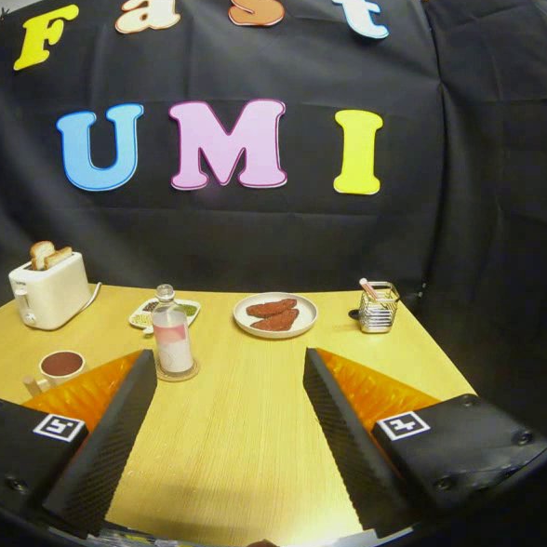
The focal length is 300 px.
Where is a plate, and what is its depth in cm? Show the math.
Position in the image: (308, 312)
Endpoints: (233, 315), (316, 315)
Span in the image = 316 - 233 = 83 px
Physical span ≈ 20.1 cm
Distance = focal length · physical span / span in the image = 300 · 20.1 / 83 = 72.7 cm
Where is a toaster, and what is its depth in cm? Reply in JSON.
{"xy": [52, 290], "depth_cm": 62.7}
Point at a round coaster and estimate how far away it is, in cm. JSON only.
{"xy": [188, 374], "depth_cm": 49.5}
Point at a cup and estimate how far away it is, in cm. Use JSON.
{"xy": [64, 363], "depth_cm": 39.6}
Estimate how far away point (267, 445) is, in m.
0.325
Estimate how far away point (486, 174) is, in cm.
76.2
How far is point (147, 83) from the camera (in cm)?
87.6
